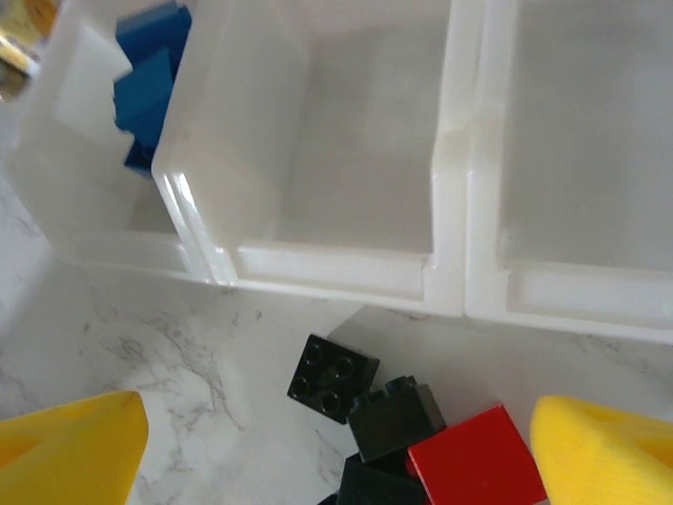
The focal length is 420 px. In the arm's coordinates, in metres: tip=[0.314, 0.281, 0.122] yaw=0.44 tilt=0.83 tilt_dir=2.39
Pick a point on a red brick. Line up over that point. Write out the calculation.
Red brick: at (463, 458)
Going straight down, the gripper lands at: (412, 407)
Error right in the image ~ 0.017 m
Error up in the image ~ -0.017 m
Image right, in the arm's axes = (cos(yaw), sin(yaw)) = (cos(0.44), sin(0.44)) = (0.905, 0.426)
Image up, in the arm's axes = (-sin(yaw), cos(yaw)) = (-0.426, 0.905)
Move = error right * image right + error up * image up = 0.017 * (0.905, 0.426) + (-0.017) * (-0.426, 0.905) = (0.023, -0.008) m
Goal = tip + move = (0.314, 0.281) + (0.023, -0.008) = (0.337, 0.273) m
Distance to move = sqrt(0.023**2 + (-0.008)**2) = 0.024 m
Lined up already (within 0.02 m)? 0.024 >= 0.02, so no
